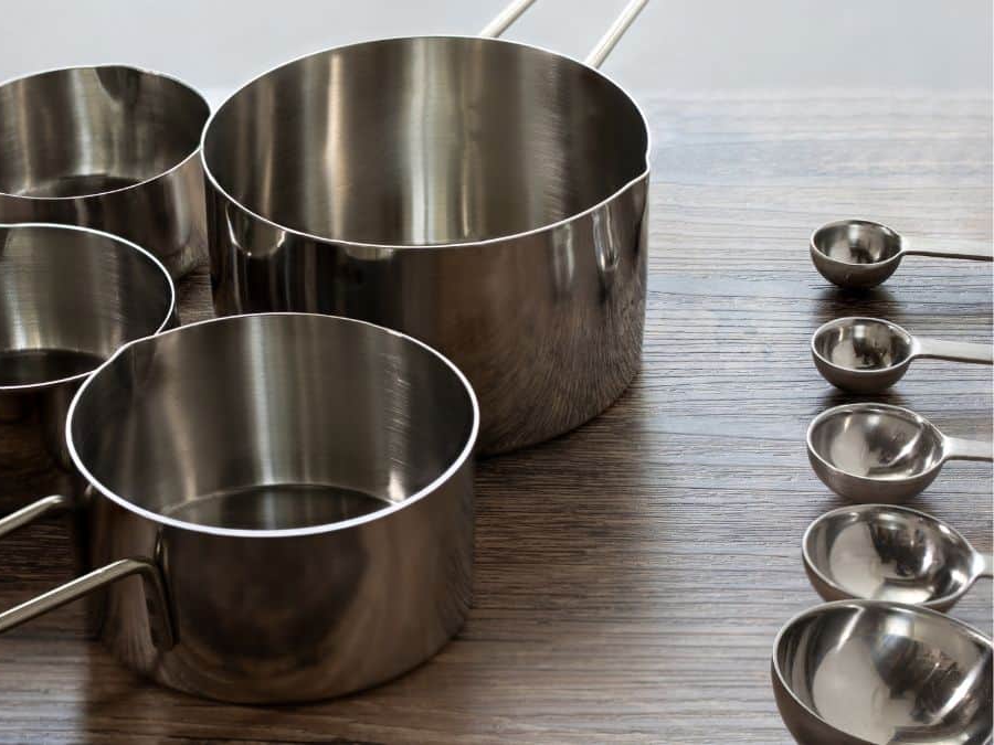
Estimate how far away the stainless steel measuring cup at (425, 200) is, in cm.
72.8
